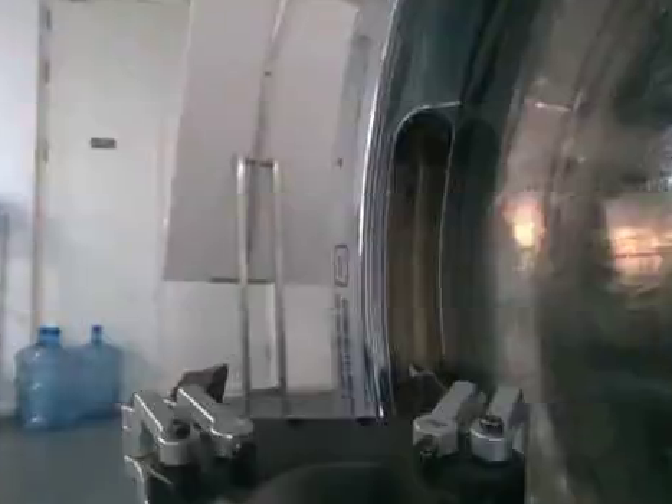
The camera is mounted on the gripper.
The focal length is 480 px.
Depth estimate for the spot at column 144, row 258, please. A rough figure will do. Answer in a sentence.
The camera is separated from the spot at column 144, row 258 by 2.2 m.

Depth estimate for the spot at column 19, row 104, please. A rough figure will do. Answer in a sentence.
The camera is separated from the spot at column 19, row 104 by 2.0 m.

Depth estimate for the spot at column 7, row 144, please. A rough figure will do. Answer in a sentence.
The camera is separated from the spot at column 7, row 144 by 2.0 m.

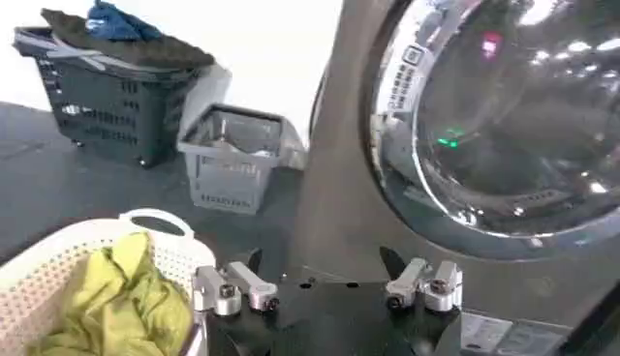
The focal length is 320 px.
Depth estimate for the spot at column 465, row 240, please. A rough figure will do. Answer in a sentence.
The camera is separated from the spot at column 465, row 240 by 0.6 m.

Depth estimate for the dryer door at column 505, row 116, please. A rough figure will do. Answer in a sentence.
The camera is separated from the dryer door at column 505, row 116 by 0.5 m.

Depth estimate for the spot at column 310, row 121, please. A rough figure will do. Answer in a sentence.
The camera is separated from the spot at column 310, row 121 by 1.3 m.

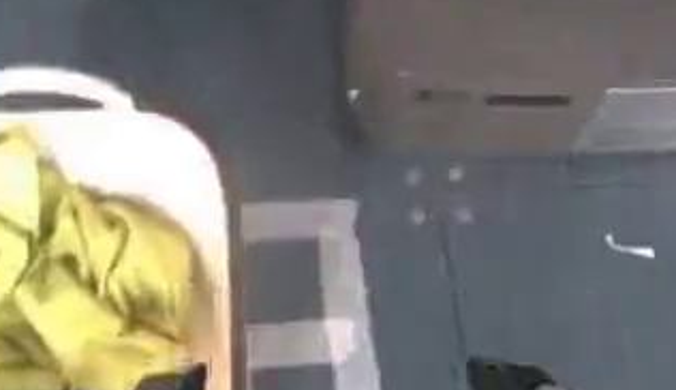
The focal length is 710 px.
Depth estimate for the spot at column 369, row 37, please. A rough figure will do. Answer in a sentence.
The camera is separated from the spot at column 369, row 37 by 0.6 m.

Depth estimate for the spot at column 345, row 266, please. A rough figure will do. Answer in a sentence.
The camera is separated from the spot at column 345, row 266 by 0.7 m.

Depth estimate for the yellow-green cloth at column 45, row 296, please. A rough figure will do. Answer in a sentence.
The camera is separated from the yellow-green cloth at column 45, row 296 by 0.5 m.

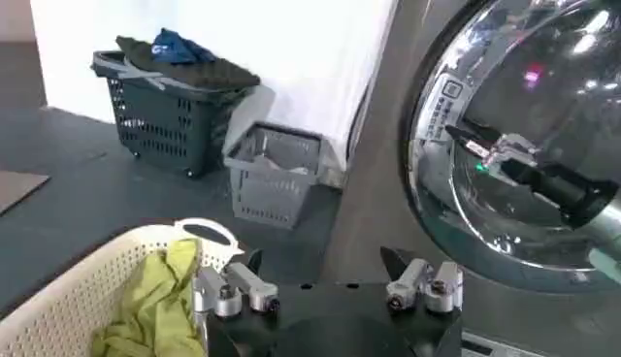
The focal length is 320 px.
Depth estimate for the door at column 543, row 78, please. A rough figure will do. Answer in a sentence.
The camera is separated from the door at column 543, row 78 by 0.5 m.

Depth estimate for the grey basket at column 277, row 170, please. A rough figure will do. Answer in a sentence.
The camera is separated from the grey basket at column 277, row 170 by 1.0 m.

Depth estimate for the cream basket at column 107, row 291, please. A rough figure will do. Answer in a sentence.
The camera is separated from the cream basket at column 107, row 291 by 0.6 m.

